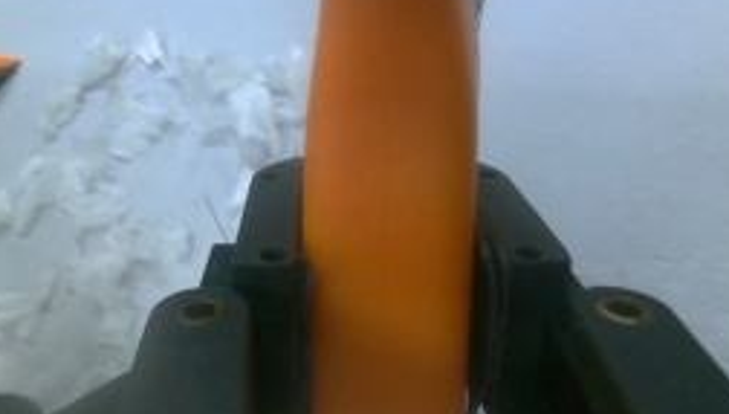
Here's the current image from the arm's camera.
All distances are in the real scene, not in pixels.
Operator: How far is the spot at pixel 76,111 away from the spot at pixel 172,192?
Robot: 9.6 cm
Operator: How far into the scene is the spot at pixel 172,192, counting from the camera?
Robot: 27.1 cm
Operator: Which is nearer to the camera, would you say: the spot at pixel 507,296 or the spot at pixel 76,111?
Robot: The spot at pixel 507,296
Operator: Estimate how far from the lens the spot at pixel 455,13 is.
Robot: 8.2 cm
